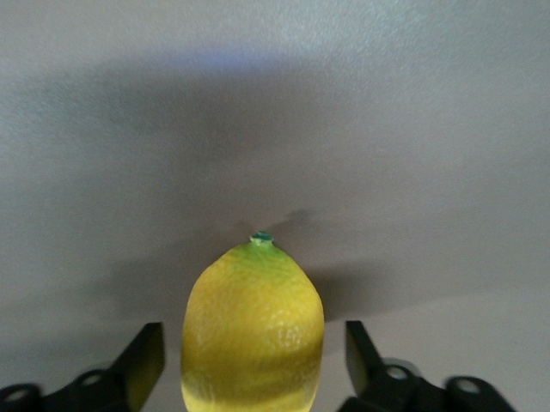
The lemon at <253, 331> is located five centimetres from the end effector's fingertips.
